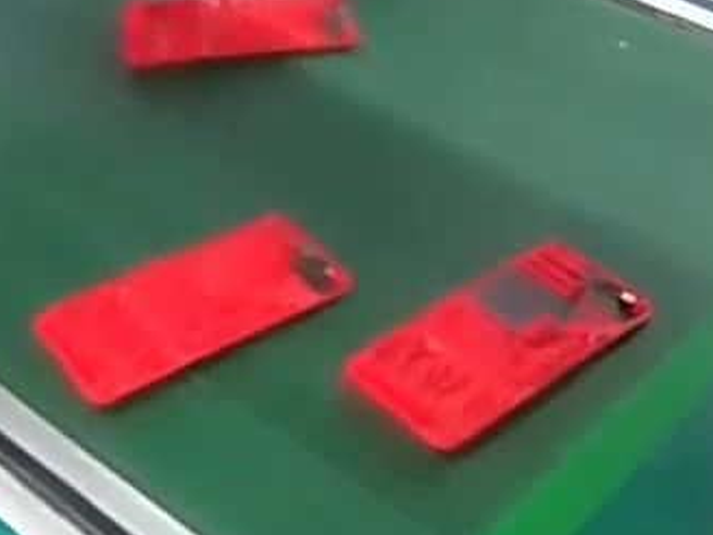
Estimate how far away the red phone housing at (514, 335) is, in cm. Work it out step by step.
Edge pixels: (386, 417), (607, 271)
Actual span ≈ 11.1 cm
Apparent span = sqrt((607 - 386)^2 + (417 - 271)^2) = 265 px
Focal length ≈ 1400 px
Distance from the camera = focal length * actual span / apparent span = 1400 * 11.1 / 265 = 58.6 cm
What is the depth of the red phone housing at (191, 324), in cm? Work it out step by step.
Edge pixels: (56, 367), (322, 246)
Actual span ≈ 12.5 cm
Apparent span = sqrt((322 - 56)^2 + (367 - 246)^2) = 292 px
Distance from the camera = focal length * actual span / apparent span = 1400 * 12.5 / 292 = 59.9 cm
